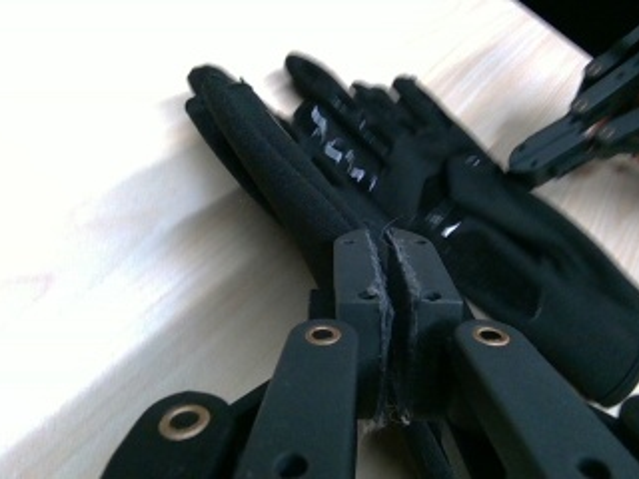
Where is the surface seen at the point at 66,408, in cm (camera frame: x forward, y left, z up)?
(12.8, 7.3, -4.9)

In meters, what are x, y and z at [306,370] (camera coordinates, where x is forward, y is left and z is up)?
(0.063, 0.002, -0.019)

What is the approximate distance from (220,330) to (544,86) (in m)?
0.322

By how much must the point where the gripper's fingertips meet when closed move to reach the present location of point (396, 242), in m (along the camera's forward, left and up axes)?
(-0.011, -0.003, 0.007)

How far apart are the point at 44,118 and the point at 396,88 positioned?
179 mm

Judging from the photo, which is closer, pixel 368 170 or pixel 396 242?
pixel 396 242

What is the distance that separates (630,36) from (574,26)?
31.7cm

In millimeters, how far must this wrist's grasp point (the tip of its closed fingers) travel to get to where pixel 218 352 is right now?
69

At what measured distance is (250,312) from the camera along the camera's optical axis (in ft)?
0.527

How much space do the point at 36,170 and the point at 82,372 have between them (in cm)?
7.8

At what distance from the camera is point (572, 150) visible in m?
0.213

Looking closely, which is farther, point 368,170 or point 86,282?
point 368,170

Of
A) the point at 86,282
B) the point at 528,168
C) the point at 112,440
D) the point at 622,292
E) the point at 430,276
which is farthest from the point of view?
the point at 528,168

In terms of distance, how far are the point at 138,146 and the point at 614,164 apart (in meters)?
0.316

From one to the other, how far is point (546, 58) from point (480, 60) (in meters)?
0.089

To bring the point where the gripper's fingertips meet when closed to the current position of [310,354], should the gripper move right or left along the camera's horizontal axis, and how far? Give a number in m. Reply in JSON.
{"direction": "left", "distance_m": 0.017}

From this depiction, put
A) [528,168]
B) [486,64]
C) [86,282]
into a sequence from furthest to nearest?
1. [486,64]
2. [528,168]
3. [86,282]

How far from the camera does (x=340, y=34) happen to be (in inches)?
11.00

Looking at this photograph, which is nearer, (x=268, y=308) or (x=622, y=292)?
(x=268, y=308)

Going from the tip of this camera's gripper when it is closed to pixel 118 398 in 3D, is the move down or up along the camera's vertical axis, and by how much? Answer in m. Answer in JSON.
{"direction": "down", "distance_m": 0.040}

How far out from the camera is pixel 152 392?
137mm

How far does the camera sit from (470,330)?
0.237ft

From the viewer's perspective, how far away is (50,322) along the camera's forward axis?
0.138 metres

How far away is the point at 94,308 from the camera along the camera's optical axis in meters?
0.144

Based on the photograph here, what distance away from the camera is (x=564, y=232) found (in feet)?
0.679

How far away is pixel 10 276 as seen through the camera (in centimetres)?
14.1

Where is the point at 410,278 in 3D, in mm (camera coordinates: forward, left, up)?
(85, -18, -8)
